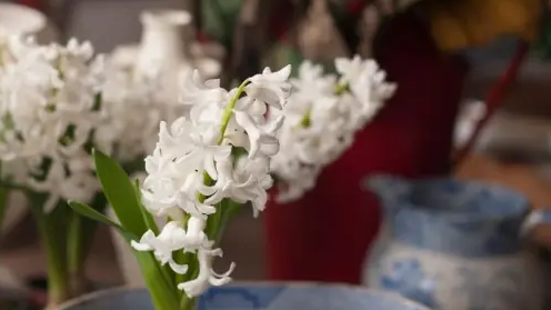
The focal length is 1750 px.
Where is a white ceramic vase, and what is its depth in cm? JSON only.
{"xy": [170, 66], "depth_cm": 150.5}
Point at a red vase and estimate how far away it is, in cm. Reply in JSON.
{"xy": [378, 148], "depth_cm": 144.0}
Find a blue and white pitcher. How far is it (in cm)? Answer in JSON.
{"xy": [461, 262], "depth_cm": 130.9}
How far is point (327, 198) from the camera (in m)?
1.464
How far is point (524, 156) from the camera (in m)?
1.964
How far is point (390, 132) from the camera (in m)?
1.437
